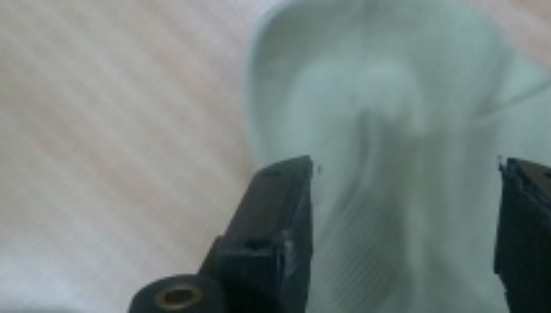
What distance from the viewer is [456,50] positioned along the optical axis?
14.6 centimetres

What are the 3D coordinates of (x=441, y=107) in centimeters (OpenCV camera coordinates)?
(4.2, -1.2, 13.9)

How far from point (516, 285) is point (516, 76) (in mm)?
78

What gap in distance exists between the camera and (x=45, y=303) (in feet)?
0.471

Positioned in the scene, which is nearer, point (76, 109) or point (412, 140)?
point (412, 140)

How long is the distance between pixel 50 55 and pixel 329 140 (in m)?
0.082

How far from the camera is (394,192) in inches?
5.14

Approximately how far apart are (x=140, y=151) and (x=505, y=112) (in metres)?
0.096

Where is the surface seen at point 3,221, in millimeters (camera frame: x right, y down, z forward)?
(-67, 17, 151)

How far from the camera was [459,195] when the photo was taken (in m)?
0.129

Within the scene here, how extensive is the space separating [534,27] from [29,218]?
14.5cm

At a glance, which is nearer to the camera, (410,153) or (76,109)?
(410,153)

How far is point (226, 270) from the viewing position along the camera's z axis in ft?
0.240

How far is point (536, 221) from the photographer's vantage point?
0.266 feet

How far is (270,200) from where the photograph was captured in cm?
8.8

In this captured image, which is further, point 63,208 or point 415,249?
point 63,208

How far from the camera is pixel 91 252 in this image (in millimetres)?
146

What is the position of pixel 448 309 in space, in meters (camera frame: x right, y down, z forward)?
(0.038, 0.034, 0.119)

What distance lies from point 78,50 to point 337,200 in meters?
0.085

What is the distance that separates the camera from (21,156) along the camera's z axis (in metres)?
0.156
